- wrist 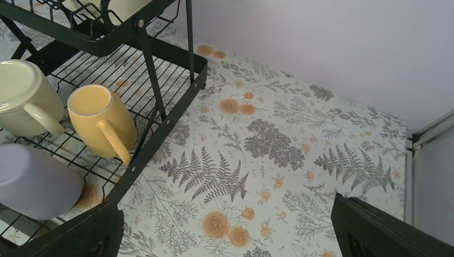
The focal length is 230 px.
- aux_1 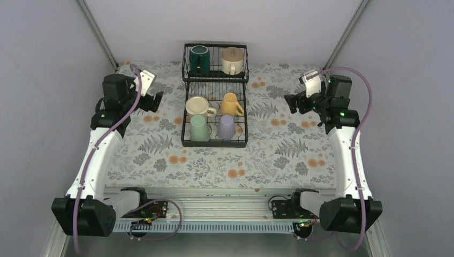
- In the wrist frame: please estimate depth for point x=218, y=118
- 47.1 centimetres.
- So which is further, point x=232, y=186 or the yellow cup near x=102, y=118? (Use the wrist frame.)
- Point x=232, y=186.
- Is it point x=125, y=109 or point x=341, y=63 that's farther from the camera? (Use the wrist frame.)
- Point x=341, y=63.
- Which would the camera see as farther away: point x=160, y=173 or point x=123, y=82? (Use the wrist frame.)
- Point x=123, y=82.
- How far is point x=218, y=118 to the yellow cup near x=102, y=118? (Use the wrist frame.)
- 22.3 centimetres.
